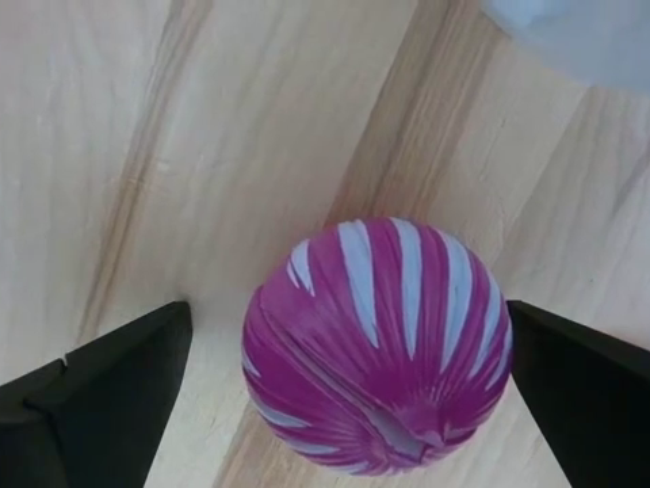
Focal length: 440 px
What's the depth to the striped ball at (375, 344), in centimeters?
roughly 7.6cm
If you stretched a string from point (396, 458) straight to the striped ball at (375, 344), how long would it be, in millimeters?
roughly 22mm
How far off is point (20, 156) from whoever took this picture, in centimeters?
roughly 9.4cm
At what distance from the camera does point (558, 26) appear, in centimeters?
roughly 10.4cm
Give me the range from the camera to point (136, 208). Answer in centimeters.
roughly 10.1cm
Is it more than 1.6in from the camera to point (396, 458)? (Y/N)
Y
